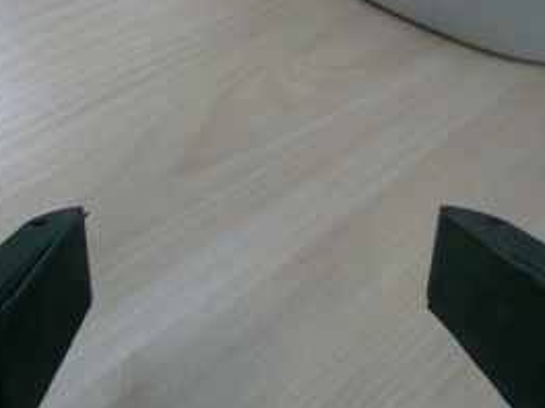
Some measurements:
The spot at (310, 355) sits 141 millimetres from the camera.
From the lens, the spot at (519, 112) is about 223 millimetres away.
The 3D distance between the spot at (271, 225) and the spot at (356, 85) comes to 93 millimetres.
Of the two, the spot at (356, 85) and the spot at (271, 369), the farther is the spot at (356, 85).
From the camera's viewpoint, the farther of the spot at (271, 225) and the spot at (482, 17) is the spot at (482, 17).
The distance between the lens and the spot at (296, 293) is 152 millimetres.
